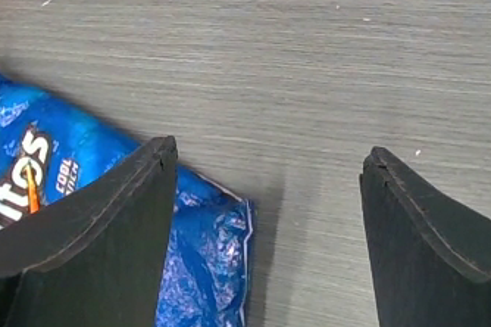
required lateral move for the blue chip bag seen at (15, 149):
left
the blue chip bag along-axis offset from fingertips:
15.6 centimeters
